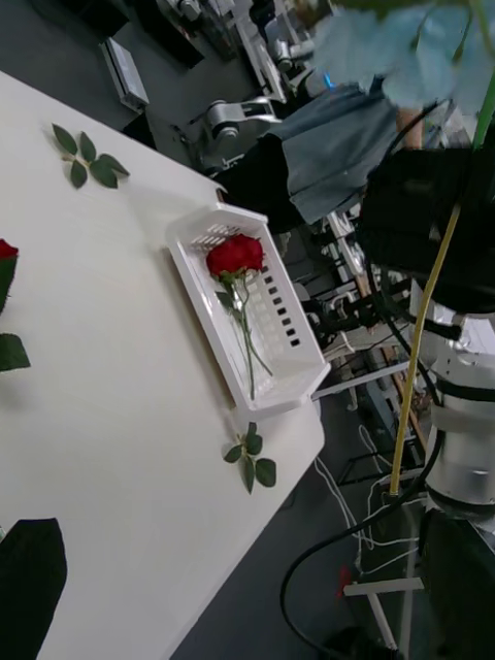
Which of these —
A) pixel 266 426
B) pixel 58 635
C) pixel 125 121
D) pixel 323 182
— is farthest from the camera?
pixel 125 121

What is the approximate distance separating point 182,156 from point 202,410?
7.058ft

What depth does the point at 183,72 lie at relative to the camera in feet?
11.475

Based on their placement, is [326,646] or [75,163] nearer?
[75,163]

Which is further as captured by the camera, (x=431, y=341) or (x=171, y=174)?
(x=171, y=174)

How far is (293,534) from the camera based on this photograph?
86.11 inches

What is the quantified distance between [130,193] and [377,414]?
3.879 m

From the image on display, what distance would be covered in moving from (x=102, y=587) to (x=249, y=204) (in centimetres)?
127.8

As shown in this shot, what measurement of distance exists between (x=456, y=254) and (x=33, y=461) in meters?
0.379

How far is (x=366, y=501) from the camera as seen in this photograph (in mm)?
3306

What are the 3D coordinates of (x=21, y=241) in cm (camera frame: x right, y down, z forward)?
(-25.1, -9.9, 44.9)

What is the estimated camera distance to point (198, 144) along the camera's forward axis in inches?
90.99

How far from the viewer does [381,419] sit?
4.083 metres

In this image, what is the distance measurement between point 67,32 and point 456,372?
2683 mm

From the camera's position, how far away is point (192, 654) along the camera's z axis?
53.45 inches

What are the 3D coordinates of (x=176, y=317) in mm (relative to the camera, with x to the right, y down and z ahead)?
(-111, -21, 661)

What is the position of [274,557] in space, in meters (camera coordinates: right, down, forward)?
(0.144, 1.110, 1.958)

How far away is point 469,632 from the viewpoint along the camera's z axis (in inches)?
3.26

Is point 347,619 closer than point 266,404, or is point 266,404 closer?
point 266,404

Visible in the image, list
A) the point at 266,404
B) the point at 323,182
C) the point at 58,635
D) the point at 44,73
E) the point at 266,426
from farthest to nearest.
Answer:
1. the point at 44,73
2. the point at 323,182
3. the point at 266,426
4. the point at 266,404
5. the point at 58,635

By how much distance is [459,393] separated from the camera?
36.0 cm

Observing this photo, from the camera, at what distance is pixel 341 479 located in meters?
3.052

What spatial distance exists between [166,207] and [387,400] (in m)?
4.006
